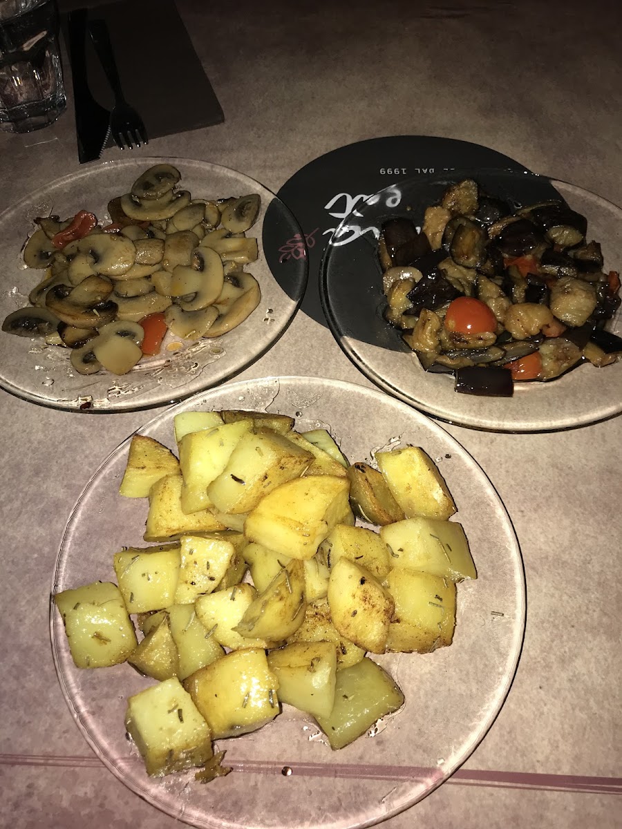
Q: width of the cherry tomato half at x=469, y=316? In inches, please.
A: 1 in.
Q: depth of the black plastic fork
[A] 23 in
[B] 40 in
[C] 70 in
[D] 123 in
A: A
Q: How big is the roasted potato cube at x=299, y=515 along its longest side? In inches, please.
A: 2 in.
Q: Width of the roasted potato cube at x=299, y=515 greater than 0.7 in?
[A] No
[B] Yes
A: B
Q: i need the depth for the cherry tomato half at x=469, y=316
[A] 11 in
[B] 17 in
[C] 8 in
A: B
